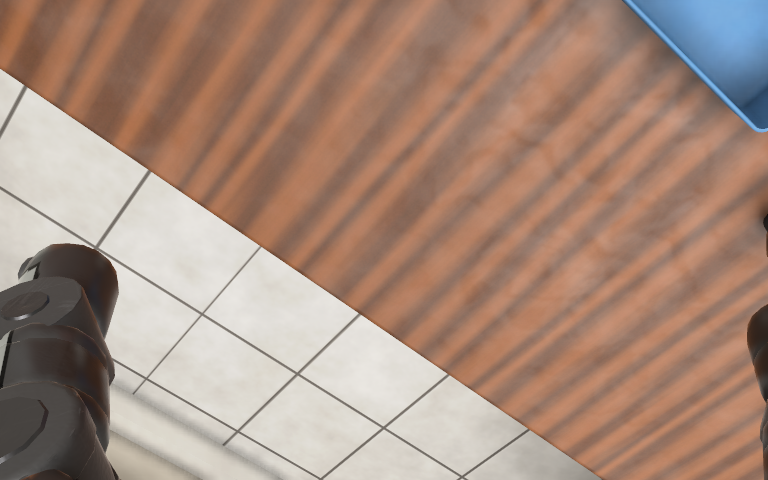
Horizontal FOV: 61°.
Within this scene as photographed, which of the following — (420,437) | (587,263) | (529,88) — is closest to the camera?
(529,88)

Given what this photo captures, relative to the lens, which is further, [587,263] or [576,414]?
[576,414]

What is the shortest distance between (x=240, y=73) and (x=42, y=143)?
1.14 metres

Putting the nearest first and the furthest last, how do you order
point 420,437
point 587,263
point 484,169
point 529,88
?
point 529,88, point 484,169, point 587,263, point 420,437

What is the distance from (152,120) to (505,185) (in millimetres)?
300

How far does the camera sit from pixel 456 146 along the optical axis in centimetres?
54.2

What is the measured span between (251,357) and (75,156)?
26.06 inches

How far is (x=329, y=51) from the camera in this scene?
1.665 ft

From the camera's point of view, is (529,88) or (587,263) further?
(587,263)

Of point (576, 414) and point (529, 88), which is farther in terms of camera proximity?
point (576, 414)

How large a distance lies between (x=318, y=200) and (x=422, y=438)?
4.688ft

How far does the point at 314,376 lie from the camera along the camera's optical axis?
1.76 meters

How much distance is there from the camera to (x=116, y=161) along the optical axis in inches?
57.70

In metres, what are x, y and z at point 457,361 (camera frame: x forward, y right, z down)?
(0.662, 0.074, 0.122)

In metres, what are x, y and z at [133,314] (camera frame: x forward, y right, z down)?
(1.691, -0.644, 0.192)

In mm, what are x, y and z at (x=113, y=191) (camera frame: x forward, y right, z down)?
(1506, -620, -111)

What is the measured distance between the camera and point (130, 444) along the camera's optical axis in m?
1.81

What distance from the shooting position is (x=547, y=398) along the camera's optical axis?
0.68 metres

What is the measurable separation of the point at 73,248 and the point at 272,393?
68.50 inches

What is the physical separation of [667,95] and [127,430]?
1710 millimetres

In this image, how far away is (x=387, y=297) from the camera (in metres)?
0.63

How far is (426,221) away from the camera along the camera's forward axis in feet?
1.90

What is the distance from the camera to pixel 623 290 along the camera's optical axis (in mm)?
605
